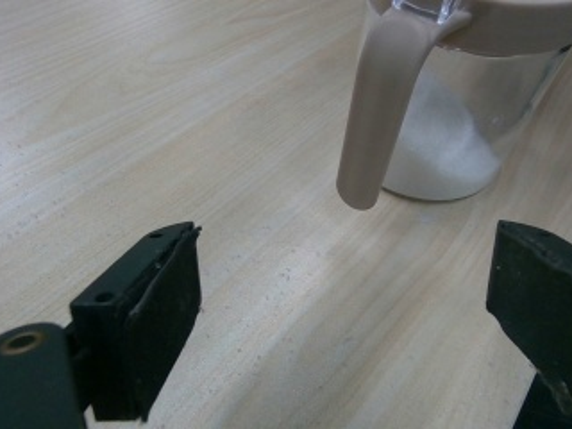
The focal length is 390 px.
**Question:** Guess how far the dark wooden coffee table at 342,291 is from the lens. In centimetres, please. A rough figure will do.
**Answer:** There isn't a dark wooden coffee table in this view.

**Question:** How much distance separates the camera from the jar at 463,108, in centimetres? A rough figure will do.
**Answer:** Its depth is about 14cm.

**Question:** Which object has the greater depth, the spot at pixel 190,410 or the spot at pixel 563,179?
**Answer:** The spot at pixel 563,179 is farther.

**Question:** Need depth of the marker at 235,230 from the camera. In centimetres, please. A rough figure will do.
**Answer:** This image doesn't seem to have a marker in it.

